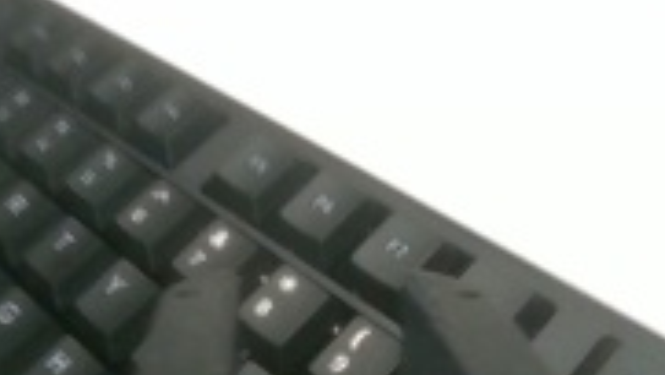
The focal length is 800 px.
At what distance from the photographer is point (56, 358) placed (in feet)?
0.48

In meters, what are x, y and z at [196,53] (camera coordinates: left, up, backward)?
(0.040, 0.039, -0.236)

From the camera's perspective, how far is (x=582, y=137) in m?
0.20

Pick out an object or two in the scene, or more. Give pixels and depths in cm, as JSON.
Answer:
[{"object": "keys", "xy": [317, 314], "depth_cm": 14.5}]

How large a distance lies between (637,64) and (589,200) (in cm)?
4.5

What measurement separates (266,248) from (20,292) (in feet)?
0.17

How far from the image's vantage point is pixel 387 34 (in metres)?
0.23

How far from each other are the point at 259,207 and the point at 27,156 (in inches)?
2.42

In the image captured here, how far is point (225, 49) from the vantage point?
0.23 metres

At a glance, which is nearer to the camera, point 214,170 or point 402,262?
point 402,262

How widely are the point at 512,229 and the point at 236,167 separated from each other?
0.203ft

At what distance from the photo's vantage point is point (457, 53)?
0.725 feet

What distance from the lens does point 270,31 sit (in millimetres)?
238

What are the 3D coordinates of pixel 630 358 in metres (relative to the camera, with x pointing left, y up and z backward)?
(-0.048, -0.028, -0.132)

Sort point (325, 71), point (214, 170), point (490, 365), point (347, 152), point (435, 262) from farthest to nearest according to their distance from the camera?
point (325, 71) > point (347, 152) > point (214, 170) > point (435, 262) > point (490, 365)

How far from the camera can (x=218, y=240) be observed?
15.9 centimetres

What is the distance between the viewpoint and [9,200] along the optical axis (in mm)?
176

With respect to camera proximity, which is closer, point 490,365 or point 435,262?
point 490,365
